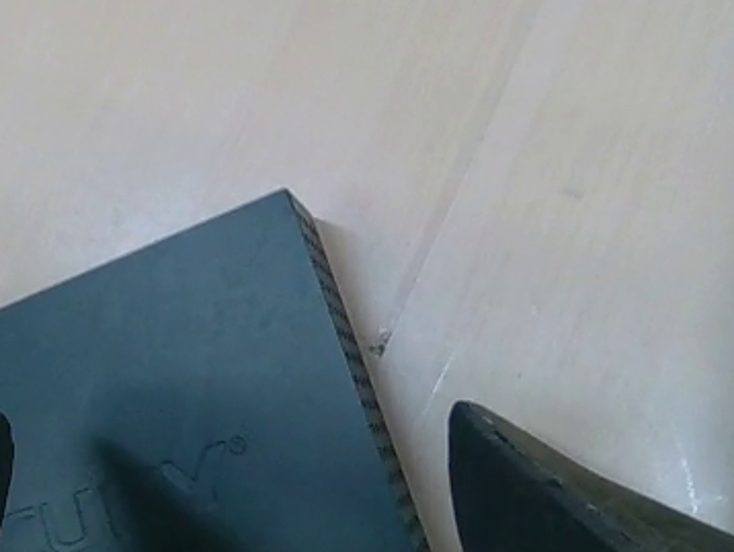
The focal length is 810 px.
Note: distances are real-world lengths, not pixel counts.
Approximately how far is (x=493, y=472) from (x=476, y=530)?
1.5 cm

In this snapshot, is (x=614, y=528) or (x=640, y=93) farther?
(x=640, y=93)

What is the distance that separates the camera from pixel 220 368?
150 mm

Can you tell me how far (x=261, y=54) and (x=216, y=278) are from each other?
0.06 m

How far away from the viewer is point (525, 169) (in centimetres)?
17.3

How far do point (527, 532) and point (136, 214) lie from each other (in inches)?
4.65

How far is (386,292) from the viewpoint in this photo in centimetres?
17.3

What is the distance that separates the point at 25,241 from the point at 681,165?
0.15 m

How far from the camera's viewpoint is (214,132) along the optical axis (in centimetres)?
18.6

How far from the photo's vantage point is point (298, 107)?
18.3 centimetres

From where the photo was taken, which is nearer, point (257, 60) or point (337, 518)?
point (337, 518)

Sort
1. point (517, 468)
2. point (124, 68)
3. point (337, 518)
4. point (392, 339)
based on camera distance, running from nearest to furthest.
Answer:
point (517, 468)
point (337, 518)
point (392, 339)
point (124, 68)

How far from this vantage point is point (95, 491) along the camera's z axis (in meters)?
0.15

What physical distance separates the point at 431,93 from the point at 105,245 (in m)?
0.08

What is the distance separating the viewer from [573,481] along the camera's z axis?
0.345ft

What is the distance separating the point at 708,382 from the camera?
161 millimetres

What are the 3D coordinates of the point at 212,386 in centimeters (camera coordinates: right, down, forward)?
(-2.9, 2.1, 15.0)

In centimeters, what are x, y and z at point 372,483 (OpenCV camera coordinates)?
(0.1, 3.6, 14.2)

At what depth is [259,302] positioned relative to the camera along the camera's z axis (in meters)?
0.15

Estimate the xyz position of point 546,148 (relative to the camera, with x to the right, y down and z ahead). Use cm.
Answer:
(3.6, -2.6, 17.3)

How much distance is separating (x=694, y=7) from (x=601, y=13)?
0.67 inches

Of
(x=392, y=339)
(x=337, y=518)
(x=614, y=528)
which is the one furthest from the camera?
(x=392, y=339)
